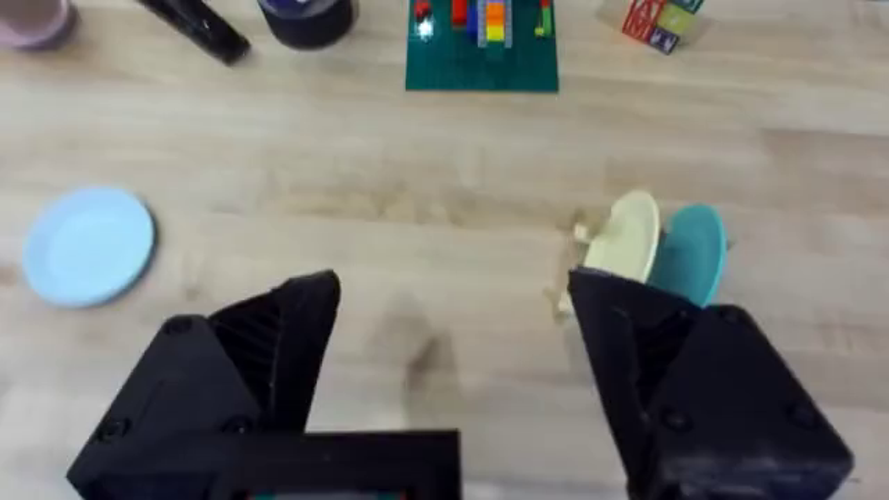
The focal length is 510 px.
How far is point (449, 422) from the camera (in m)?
0.43
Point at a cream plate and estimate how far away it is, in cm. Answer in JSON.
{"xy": [621, 243], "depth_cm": 40.9}
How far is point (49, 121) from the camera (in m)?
0.52
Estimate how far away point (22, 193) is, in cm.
48.9
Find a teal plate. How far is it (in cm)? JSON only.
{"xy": [696, 250], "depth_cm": 39.4}
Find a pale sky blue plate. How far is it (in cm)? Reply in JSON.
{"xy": [88, 246], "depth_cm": 46.9}
